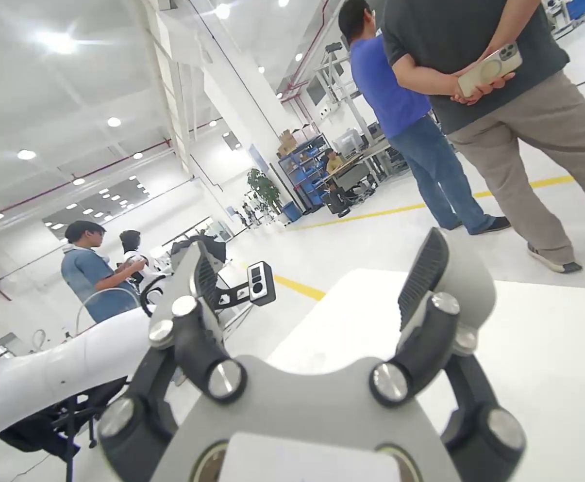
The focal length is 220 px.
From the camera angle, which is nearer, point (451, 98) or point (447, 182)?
point (451, 98)

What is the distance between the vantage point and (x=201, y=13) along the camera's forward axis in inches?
161.71

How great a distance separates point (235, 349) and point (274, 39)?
665.6cm

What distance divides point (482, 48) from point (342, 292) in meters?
0.968

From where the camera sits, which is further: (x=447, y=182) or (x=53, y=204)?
(x=53, y=204)

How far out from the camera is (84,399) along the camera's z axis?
2.047 m

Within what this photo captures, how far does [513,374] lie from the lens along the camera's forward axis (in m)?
0.243

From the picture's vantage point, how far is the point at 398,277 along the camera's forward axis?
521 mm

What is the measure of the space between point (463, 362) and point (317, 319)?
54.1 centimetres

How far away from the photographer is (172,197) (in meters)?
6.690

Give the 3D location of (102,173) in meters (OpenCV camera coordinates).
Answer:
(-4.822, -1.758, 5.886)

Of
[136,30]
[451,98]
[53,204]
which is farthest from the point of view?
[53,204]

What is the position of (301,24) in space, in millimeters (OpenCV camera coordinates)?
(238, -5188, 4827)

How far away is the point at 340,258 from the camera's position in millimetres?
2475

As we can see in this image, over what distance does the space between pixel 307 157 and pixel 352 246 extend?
337.8 cm

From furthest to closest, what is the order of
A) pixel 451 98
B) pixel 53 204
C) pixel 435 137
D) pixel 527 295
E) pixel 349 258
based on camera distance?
pixel 53 204
pixel 349 258
pixel 435 137
pixel 451 98
pixel 527 295

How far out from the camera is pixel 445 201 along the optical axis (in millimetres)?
1555

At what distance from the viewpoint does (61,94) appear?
3868 mm

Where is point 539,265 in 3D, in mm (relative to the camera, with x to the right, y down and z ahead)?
(1241, 119, 989)

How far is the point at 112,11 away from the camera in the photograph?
11.189 ft

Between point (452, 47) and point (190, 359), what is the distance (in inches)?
45.37

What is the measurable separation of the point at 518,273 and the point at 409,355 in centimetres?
148.7

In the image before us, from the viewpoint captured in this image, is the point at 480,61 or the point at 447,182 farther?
the point at 447,182
